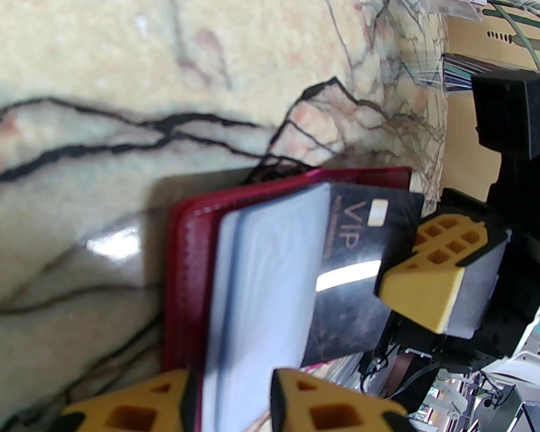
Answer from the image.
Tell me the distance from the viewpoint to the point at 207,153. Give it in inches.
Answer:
3 in
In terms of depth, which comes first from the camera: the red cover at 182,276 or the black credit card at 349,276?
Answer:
The red cover
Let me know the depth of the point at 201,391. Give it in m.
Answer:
0.09 m
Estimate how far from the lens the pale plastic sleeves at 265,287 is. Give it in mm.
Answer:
99 mm
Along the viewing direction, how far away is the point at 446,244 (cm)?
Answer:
15 cm
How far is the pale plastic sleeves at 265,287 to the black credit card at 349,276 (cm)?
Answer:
6 cm
